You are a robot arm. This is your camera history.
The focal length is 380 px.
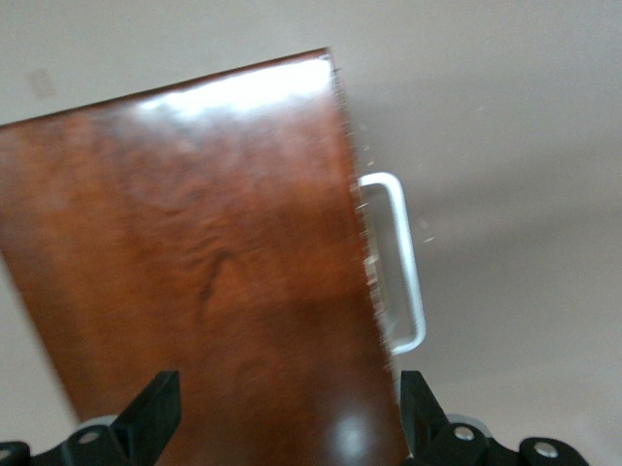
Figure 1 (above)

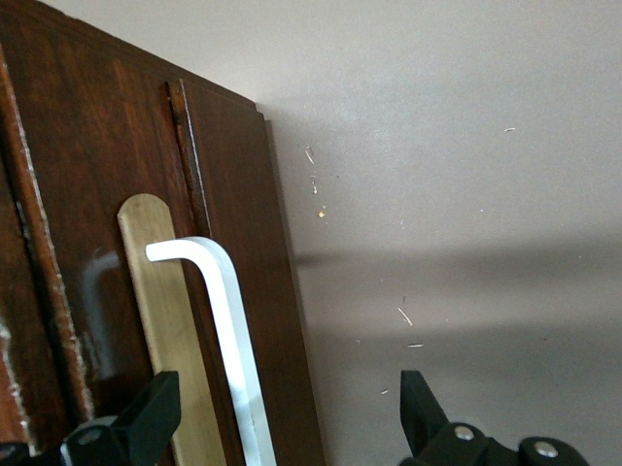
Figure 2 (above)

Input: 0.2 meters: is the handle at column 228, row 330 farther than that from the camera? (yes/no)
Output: no
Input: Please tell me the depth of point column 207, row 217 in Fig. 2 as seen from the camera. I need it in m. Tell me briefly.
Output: 0.196 meters or so.
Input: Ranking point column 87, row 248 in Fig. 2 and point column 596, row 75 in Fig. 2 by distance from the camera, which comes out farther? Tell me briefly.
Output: Point column 596, row 75 in Fig. 2 is further away.
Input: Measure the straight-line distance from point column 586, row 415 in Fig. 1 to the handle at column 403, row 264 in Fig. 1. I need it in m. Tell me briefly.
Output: Looks like 0.370 meters.
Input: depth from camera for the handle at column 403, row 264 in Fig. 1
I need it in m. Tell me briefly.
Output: It's about 0.488 meters away.
